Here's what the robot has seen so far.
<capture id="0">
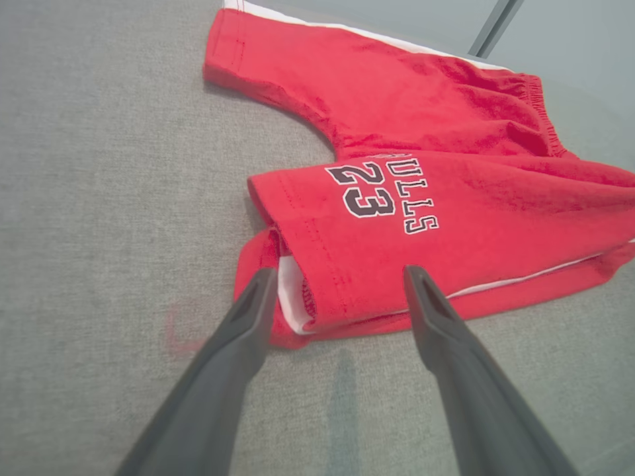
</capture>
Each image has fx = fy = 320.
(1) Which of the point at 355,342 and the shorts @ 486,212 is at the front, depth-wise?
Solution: The point at 355,342
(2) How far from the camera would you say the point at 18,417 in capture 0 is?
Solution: About 105 millimetres
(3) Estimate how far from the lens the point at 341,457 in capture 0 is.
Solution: About 126 millimetres
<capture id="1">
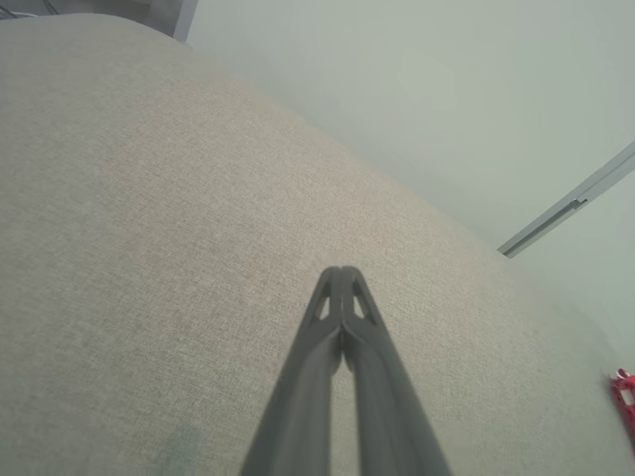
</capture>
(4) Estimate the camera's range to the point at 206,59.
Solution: About 447 millimetres
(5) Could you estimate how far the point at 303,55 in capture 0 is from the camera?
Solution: About 258 millimetres
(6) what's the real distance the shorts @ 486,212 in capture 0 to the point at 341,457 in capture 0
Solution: About 156 millimetres
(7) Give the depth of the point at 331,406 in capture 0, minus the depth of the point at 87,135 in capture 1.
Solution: -112 millimetres
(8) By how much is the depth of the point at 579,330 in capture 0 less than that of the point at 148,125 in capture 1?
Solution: 88 millimetres
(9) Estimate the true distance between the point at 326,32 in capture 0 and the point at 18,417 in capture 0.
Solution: About 321 millimetres
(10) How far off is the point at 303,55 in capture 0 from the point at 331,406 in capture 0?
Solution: About 248 millimetres
